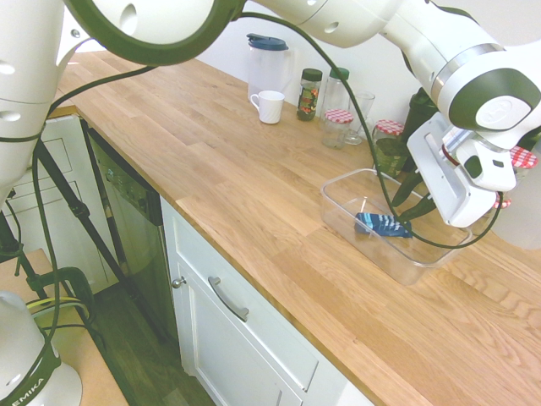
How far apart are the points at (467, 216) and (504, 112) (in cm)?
16.2
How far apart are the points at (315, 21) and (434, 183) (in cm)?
37.8
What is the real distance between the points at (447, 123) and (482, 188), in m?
0.15
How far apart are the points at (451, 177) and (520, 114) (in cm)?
14.2
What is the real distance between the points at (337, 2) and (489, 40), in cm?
25.2
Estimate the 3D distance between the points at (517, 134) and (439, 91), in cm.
13.4
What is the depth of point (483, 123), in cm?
39.9
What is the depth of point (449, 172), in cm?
52.6
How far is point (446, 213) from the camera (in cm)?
51.4
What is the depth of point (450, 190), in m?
0.51
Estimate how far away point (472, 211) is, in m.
0.48
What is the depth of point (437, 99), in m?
0.43
